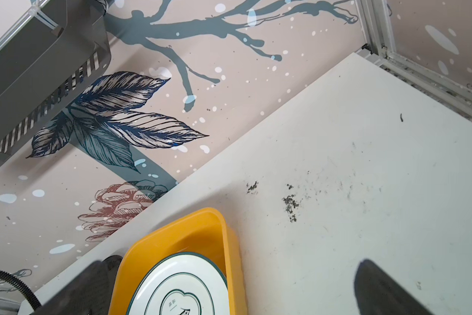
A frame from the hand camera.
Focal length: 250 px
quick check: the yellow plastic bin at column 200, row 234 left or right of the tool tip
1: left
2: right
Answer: 1: left
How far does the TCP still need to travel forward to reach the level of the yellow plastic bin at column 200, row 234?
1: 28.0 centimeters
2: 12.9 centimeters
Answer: 1: 28.0 centimeters
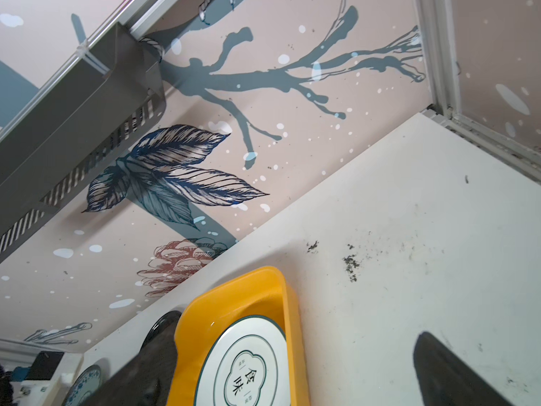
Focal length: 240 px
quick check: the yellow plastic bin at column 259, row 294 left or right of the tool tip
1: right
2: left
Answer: 2: left
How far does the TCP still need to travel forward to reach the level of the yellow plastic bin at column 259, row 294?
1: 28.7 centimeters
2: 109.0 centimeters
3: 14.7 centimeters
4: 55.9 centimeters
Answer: 1: 28.7 centimeters
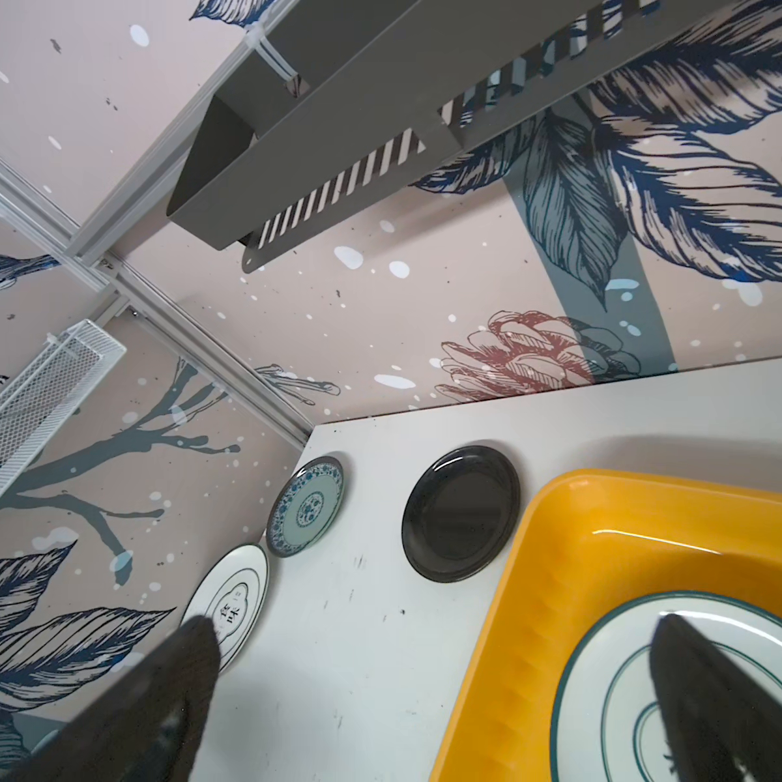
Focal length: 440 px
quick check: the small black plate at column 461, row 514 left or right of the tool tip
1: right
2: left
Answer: 1: right
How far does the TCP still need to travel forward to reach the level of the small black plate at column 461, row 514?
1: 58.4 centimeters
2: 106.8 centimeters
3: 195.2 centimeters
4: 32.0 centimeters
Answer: 4: 32.0 centimeters
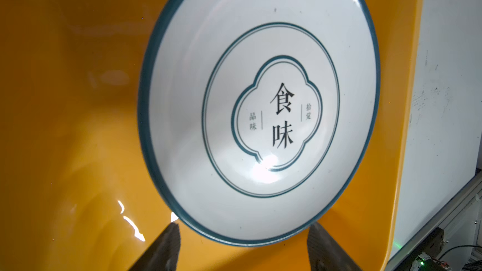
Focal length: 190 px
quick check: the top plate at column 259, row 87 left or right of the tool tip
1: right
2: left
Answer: 1: right
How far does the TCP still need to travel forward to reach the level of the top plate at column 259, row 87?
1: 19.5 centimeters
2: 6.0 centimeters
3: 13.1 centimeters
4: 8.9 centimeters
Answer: 2: 6.0 centimeters
